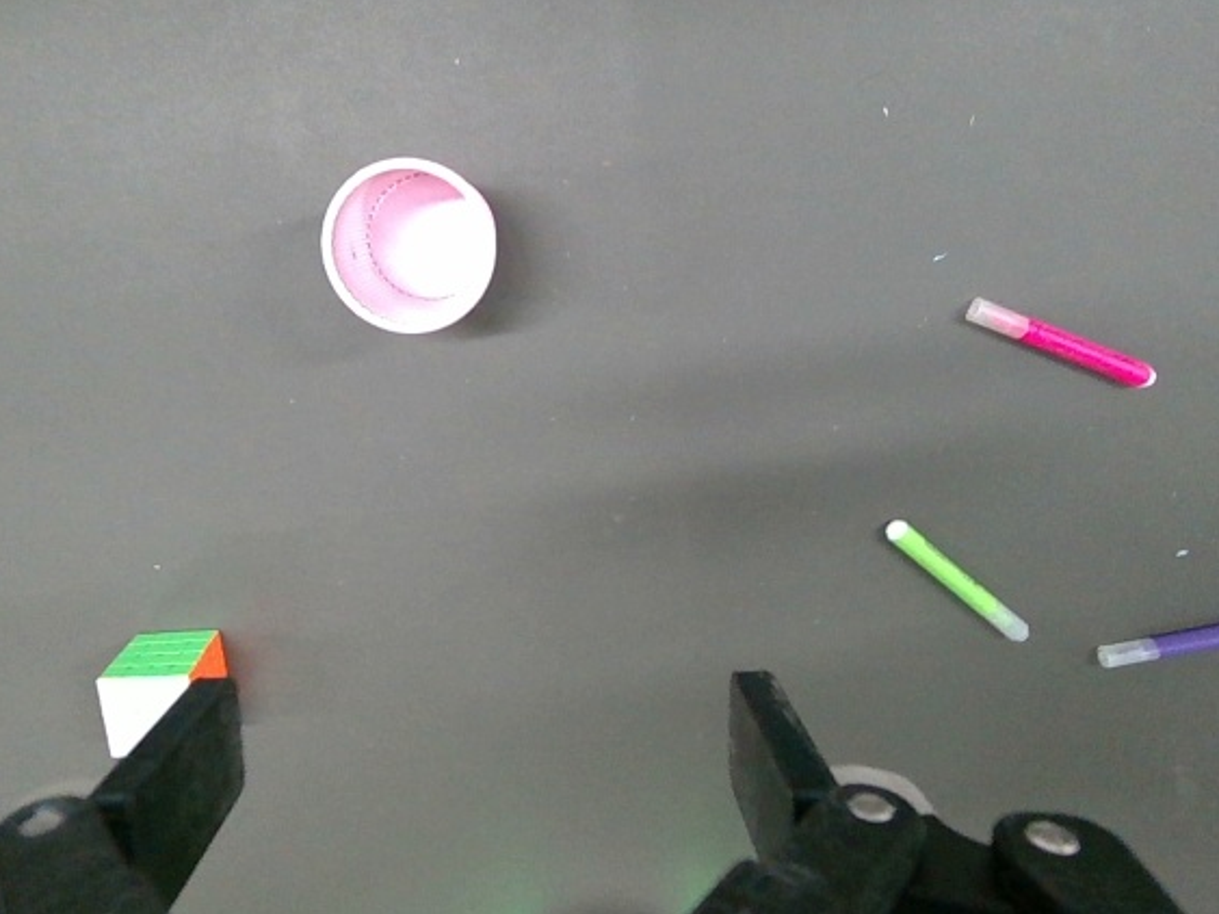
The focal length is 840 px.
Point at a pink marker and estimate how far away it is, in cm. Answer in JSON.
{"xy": [1033, 332], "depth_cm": 53.5}
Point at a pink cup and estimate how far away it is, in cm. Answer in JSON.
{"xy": [408, 224], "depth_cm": 52.3}
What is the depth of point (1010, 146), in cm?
51.6
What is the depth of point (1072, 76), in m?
0.51
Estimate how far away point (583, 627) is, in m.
0.60
